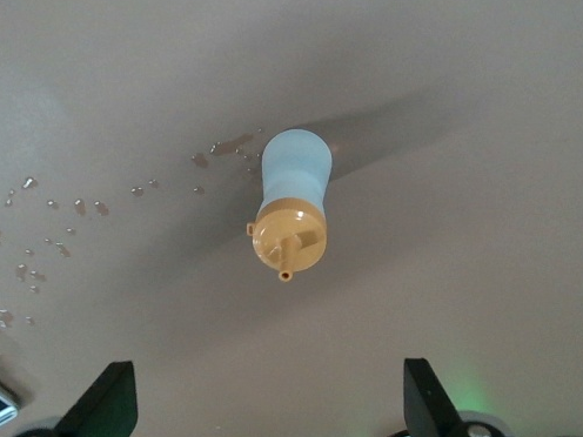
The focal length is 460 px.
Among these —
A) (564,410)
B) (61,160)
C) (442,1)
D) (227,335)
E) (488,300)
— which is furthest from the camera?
(564,410)

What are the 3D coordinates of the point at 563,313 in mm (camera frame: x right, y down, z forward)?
(329, 114, 544)

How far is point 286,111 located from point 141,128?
0.483 ft

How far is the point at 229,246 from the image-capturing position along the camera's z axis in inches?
20.45

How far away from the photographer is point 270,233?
0.322 meters

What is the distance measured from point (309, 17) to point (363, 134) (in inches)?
4.82

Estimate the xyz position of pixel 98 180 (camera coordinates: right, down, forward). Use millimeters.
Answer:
(-206, -41, 487)

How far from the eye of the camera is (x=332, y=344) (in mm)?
583

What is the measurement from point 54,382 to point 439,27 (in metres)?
0.654

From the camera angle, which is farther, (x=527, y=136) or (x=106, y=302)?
(x=106, y=302)

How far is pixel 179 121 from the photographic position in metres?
0.452

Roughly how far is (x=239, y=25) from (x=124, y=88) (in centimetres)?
12.9

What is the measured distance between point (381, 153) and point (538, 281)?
25.0 cm

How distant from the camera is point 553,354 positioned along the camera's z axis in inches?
22.63

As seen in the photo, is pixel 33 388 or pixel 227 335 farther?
pixel 33 388

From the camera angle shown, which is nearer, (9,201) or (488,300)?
(9,201)

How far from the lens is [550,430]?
0.642 meters

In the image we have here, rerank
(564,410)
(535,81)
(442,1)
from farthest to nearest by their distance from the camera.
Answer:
(564,410), (535,81), (442,1)

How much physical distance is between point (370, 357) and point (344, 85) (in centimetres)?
35.1

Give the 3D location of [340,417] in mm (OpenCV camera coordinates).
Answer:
(69, 280, 649)

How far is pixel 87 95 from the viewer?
44.3cm

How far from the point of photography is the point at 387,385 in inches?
24.18

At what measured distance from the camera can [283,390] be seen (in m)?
0.627
